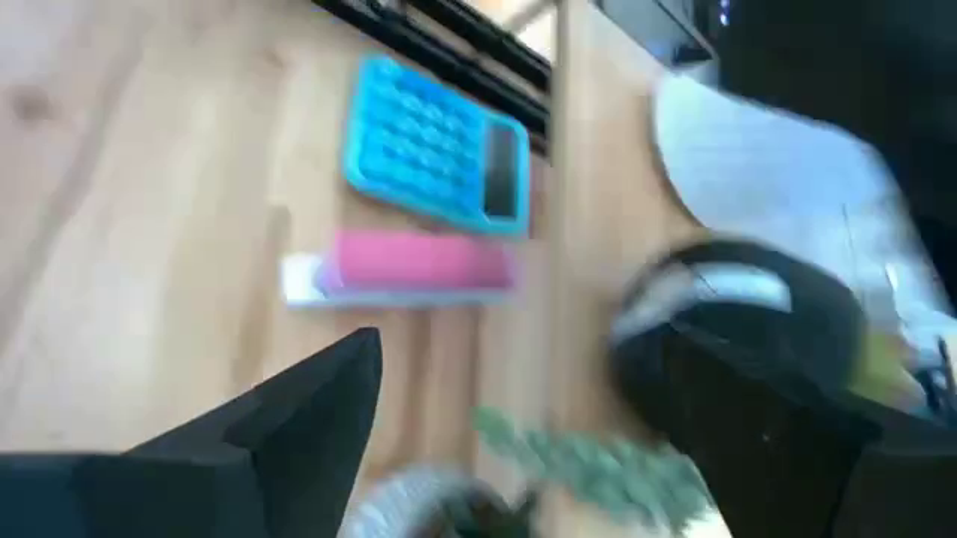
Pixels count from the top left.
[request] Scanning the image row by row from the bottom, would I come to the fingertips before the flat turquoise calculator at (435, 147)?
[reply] Yes.
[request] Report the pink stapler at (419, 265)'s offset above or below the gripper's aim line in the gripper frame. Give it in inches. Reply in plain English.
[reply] The up/down move of the end effector in its own frame that lines it up with the pink stapler at (419, 265) is 1.4 in down.
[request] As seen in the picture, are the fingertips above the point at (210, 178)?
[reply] No.
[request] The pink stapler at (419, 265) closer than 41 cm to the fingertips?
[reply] Yes
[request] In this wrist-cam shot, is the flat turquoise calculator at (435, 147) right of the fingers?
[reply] No
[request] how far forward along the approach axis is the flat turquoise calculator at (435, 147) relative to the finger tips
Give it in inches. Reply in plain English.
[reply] The fingertips would come level with the flat turquoise calculator at (435, 147) after a forward move of 11.6 in.
